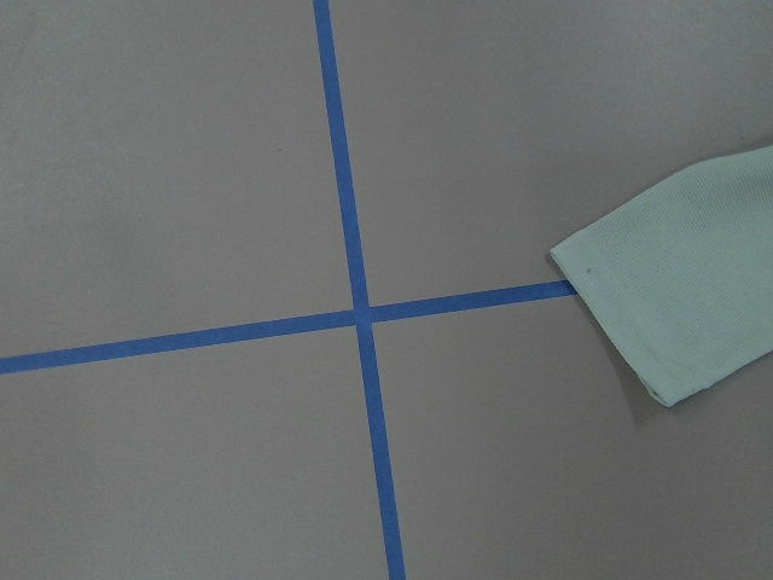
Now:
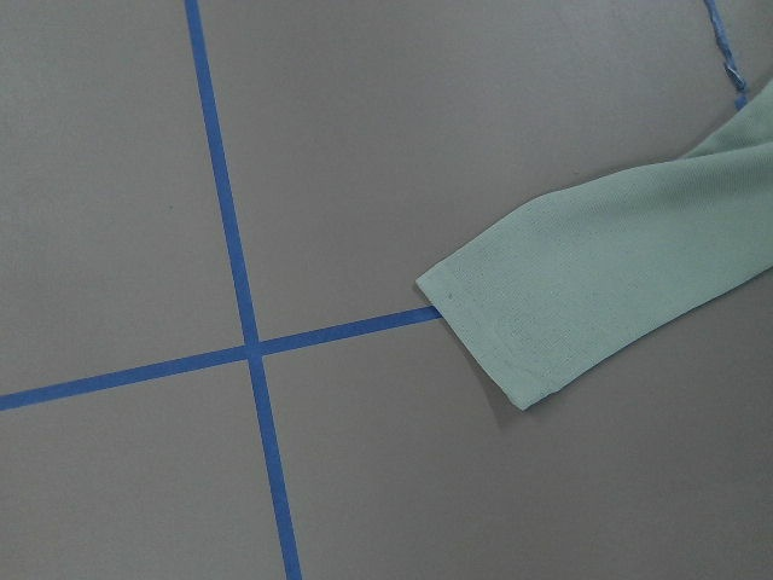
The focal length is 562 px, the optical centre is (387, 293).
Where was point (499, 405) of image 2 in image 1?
[637, 398]
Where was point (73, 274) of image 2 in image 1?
[169, 219]
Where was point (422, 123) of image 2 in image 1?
[566, 70]
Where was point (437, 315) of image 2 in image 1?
[572, 292]
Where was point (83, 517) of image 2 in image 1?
[171, 484]
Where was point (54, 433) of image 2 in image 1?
[143, 390]
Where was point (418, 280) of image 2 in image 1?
[553, 250]
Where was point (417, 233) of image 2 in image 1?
[554, 196]
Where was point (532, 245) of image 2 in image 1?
[686, 219]
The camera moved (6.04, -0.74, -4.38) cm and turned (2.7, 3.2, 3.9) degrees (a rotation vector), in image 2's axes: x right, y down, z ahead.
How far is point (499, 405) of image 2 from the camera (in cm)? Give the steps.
Match in image 1: (637, 398)
Lens distortion: small
Corrected for the turn = (637, 398) rotated by (-2.7, -3.2, -3.9) degrees = (610, 407)
Disparity in x = 610 - 499 = 111 px
Pixels from centre = 610 - 387 = 223 px
Depth = (focal length * move right - pixels from centre * move ahead) / disparity = (562 * 6.04 - 223 * (-4.38)) / 111 = (3394.48 - (-976.74)) / 111 = 4371.22 / 111 = 39.4 cm
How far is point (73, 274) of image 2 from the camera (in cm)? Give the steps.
Match in image 1: (169, 219)
Lens distortion: small
Corrected for the turn = (169, 219) rotated by (-2.7, -3.2, -3.9) degrees = (129, 261)
Disparity in x = 129 - 73 = 56 px
Pixels from centre = 129 - 387 = -258 px
Depth = (focal length * move right - pixels from centre * move ahead) / disparity = (562 * 6.04 - (-258) * (-4.38)) / 56 = (3394.48 - 1130.04) / 56 = 2264.44 / 56 = 40.4 cm
